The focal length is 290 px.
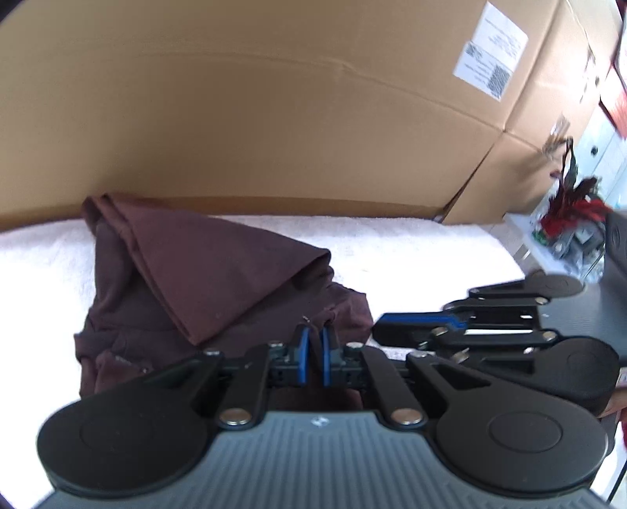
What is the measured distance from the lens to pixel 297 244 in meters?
0.23

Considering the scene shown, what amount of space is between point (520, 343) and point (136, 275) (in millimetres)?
233

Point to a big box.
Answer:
(274, 118)

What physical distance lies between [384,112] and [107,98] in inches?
9.10

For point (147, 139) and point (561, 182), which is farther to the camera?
point (561, 182)

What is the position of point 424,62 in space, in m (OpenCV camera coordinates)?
(0.085, -0.168, 0.194)

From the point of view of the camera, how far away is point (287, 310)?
20.6 cm

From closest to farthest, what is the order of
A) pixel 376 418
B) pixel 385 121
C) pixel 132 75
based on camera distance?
pixel 376 418 < pixel 132 75 < pixel 385 121

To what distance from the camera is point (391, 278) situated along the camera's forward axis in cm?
27.7

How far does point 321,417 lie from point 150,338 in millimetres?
146

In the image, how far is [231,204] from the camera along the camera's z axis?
0.28 meters

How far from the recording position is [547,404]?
0.05 meters

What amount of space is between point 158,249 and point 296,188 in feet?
0.50

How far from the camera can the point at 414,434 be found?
2.12 inches

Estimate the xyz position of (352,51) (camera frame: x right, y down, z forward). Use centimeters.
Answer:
(2.2, -15.9, 17.8)

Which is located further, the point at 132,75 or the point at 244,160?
the point at 244,160

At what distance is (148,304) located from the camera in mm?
173

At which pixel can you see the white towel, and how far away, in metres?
[412, 251], 0.315 metres

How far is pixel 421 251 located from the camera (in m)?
0.32
